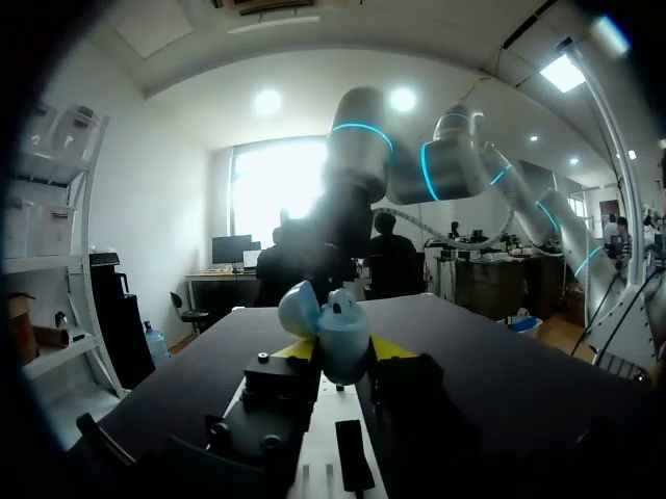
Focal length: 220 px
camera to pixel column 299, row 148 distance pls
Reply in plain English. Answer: In camera coordinates, pixel column 299, row 148 has a depth of 107.9 in.
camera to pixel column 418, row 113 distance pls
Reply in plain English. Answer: In camera coordinates, pixel column 418, row 113 has a depth of 88.1 in.
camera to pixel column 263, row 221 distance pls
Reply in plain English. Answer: In camera coordinates, pixel column 263, row 221 has a depth of 108.9 in.
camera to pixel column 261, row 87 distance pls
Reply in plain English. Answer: In camera coordinates, pixel column 261, row 87 has a depth of 63.1 in.
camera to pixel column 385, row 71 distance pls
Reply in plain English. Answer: In camera coordinates, pixel column 385, row 71 has a depth of 60.3 in.
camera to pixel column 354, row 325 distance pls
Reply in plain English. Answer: In camera coordinates, pixel column 354, row 325 has a depth of 4.0 in.
